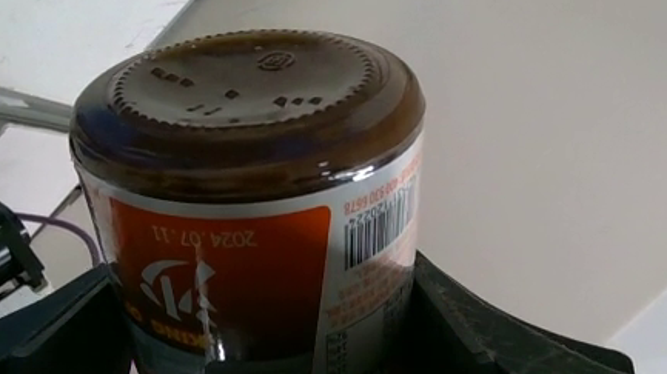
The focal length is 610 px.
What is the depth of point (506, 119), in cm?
66.2
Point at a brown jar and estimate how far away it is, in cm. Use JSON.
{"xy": [247, 160], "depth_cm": 8.6}
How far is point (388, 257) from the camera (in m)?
0.104
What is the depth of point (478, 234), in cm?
66.8
